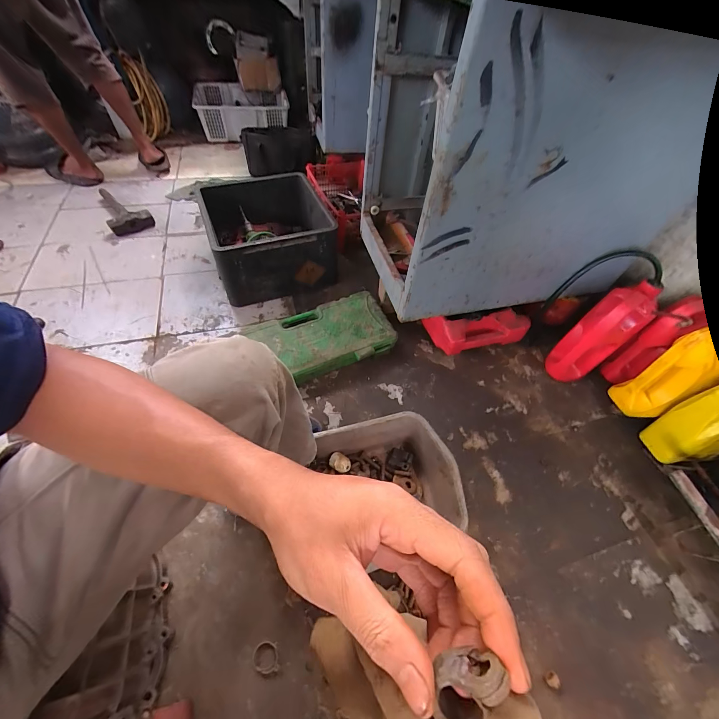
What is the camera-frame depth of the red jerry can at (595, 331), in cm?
85.5
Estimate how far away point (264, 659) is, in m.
0.534
